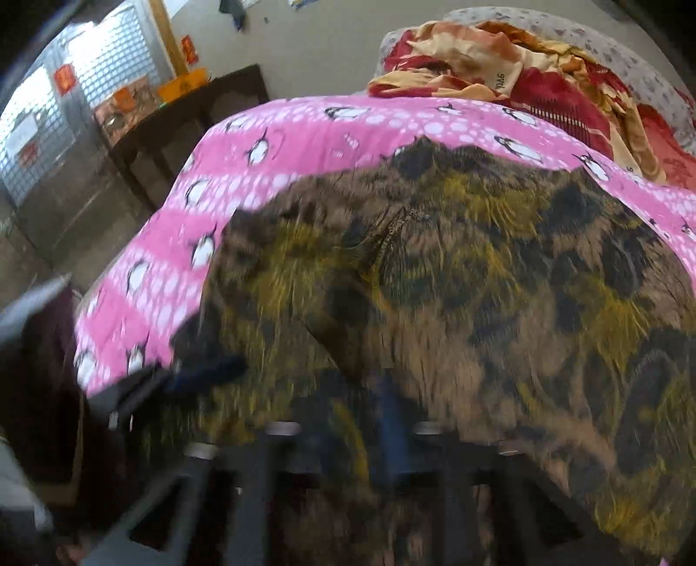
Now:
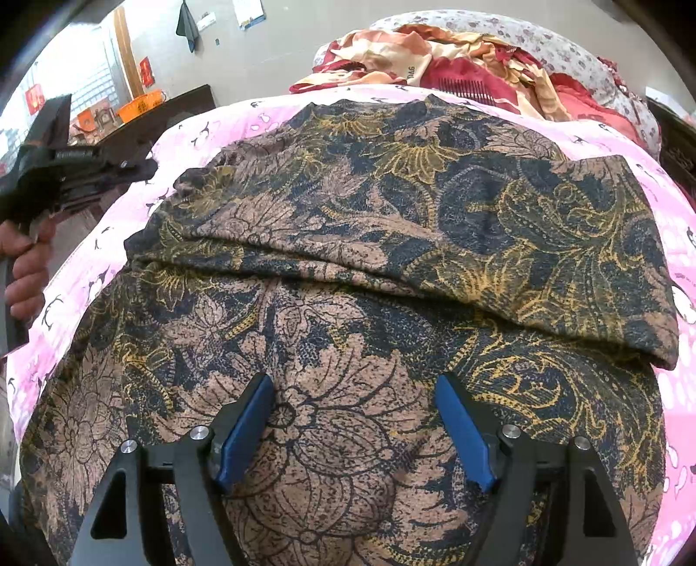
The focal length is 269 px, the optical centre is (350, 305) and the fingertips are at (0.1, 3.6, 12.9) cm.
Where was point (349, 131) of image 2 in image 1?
[494, 217]
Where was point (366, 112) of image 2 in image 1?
[510, 181]
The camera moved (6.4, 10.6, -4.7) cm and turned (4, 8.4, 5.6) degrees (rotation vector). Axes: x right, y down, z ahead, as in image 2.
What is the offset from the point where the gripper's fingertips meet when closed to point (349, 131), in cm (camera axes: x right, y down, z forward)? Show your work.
In image 1: (494, 217)
Lens distortion: too large to triangulate
Depth ≈ 20.6 cm
Right of the camera ≈ -0.1 cm
Down from the camera ≈ -15.6 cm
Offset = (right, down, depth) - fingertips = (-0.1, -15.6, 20.6) - (0.1, 3.6, 12.9) = (-0.2, -19.2, 7.7) cm
Is that point where the fingertips would close? no
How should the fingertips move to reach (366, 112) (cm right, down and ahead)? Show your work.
In image 1: (510, 181)
Lens distortion: too large to triangulate
Depth ≈ 21.3 cm
Right of the camera ≈ 1.5 cm
Down from the camera ≈ -18.9 cm
Offset = (right, down, depth) - fingertips = (1.5, -18.9, 21.3) - (0.1, 3.6, 12.9) = (1.4, -22.5, 8.4) cm
Is that point where the fingertips would close? no
